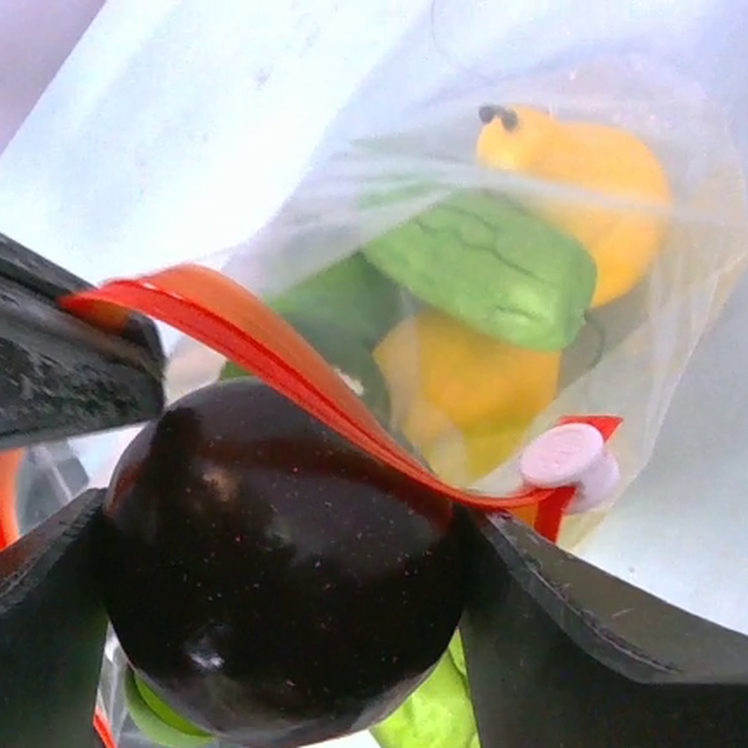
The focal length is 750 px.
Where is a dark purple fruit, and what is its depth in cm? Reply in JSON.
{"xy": [284, 557], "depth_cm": 10.7}
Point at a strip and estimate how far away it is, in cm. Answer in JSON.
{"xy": [275, 357], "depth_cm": 10.9}
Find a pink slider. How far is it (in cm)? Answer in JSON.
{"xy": [567, 458], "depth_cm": 12.8}
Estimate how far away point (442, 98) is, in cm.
36.5
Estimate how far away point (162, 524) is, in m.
0.111
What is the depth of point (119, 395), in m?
0.118
